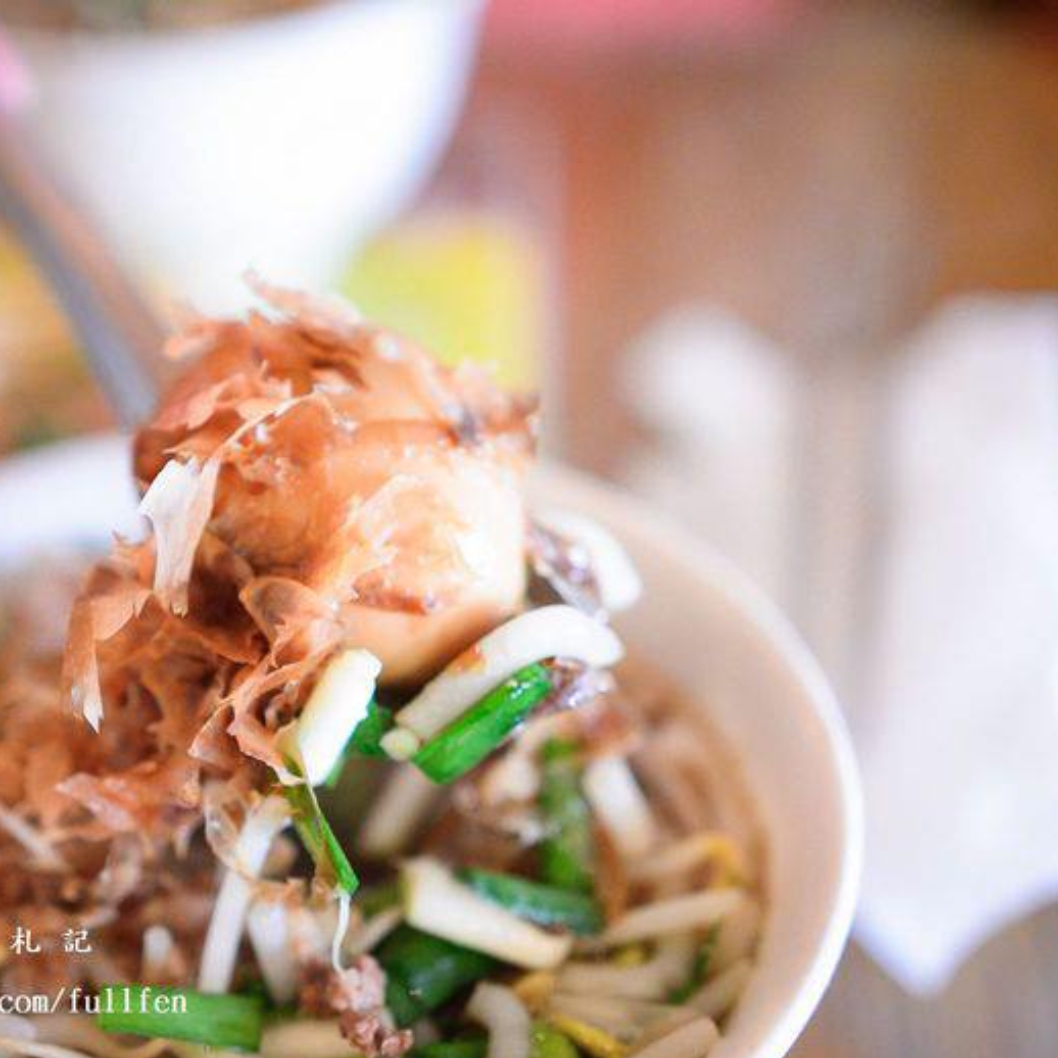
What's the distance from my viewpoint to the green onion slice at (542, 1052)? 23.6 centimeters
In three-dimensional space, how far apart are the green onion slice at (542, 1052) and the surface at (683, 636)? 6.2 centimeters
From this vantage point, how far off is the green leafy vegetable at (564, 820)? 25.5 centimeters
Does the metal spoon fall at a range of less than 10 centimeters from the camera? No
